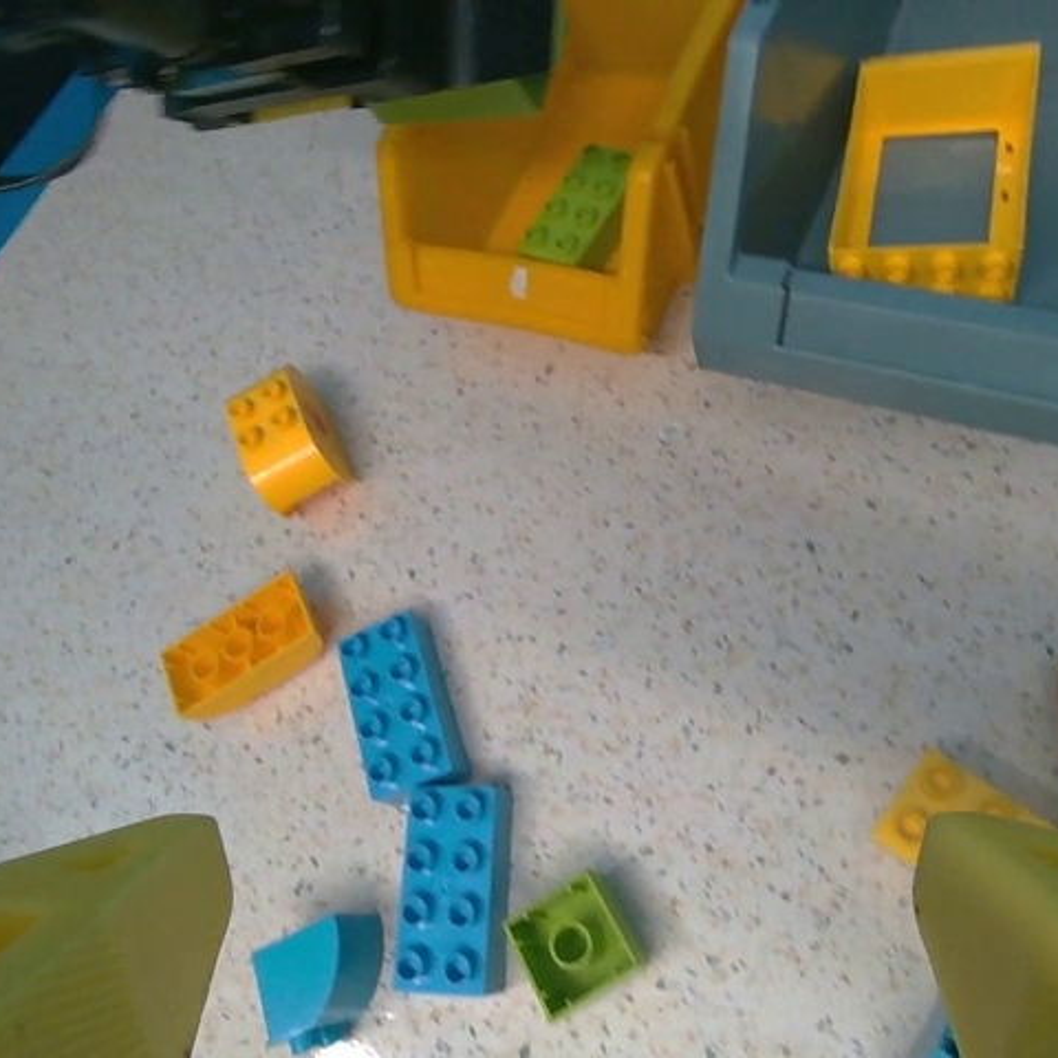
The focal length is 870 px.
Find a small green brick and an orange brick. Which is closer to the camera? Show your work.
Small green brick: pixel (576, 944), depth ≈ 26.3 cm
Orange brick: pixel (245, 644), depth ≈ 34.3 cm
Comparison: 26.3 < 34.3
Answer: small green brick
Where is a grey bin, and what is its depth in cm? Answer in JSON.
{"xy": [951, 353], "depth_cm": 26.6}
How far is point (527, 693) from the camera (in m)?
0.317
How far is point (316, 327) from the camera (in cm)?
42.3
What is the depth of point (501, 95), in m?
0.246
